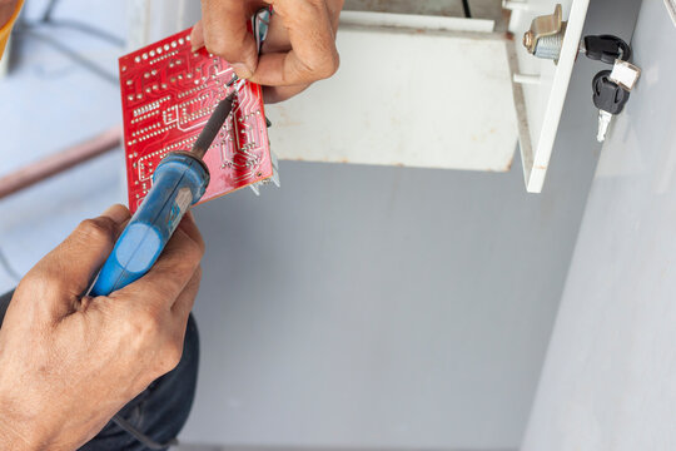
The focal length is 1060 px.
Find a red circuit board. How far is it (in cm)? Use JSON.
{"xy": [183, 114], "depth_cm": 63.9}
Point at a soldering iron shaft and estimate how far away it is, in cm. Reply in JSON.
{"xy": [213, 127], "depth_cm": 59.1}
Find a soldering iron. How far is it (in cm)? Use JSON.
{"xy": [160, 208], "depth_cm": 53.8}
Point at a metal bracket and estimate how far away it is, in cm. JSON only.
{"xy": [546, 35], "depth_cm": 56.0}
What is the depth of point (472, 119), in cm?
71.1
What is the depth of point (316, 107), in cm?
71.1
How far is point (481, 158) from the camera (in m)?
0.735
